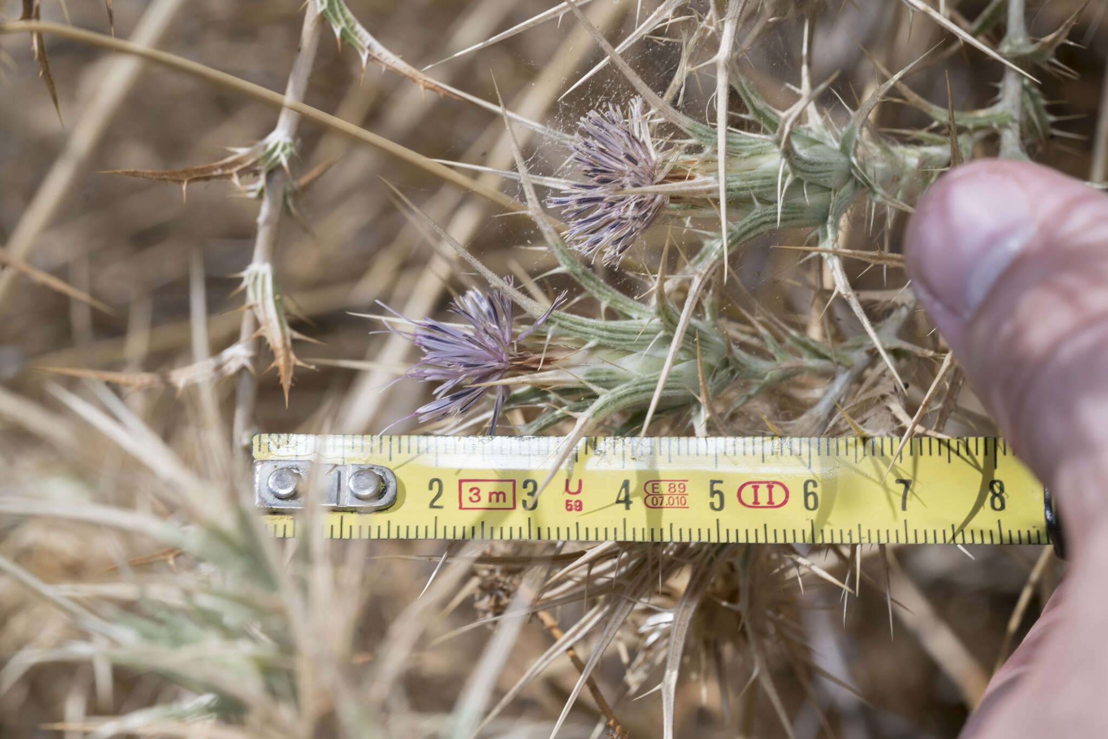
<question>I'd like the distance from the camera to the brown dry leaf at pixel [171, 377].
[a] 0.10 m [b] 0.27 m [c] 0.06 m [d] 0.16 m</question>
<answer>[a] 0.10 m</answer>
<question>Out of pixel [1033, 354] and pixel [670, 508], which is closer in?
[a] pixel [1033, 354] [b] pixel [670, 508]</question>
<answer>[a] pixel [1033, 354]</answer>
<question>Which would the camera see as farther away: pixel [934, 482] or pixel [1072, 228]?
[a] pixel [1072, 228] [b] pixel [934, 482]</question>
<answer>[b] pixel [934, 482]</answer>
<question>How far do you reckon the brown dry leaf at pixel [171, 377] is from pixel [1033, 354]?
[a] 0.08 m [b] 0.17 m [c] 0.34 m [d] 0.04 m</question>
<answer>[a] 0.08 m</answer>
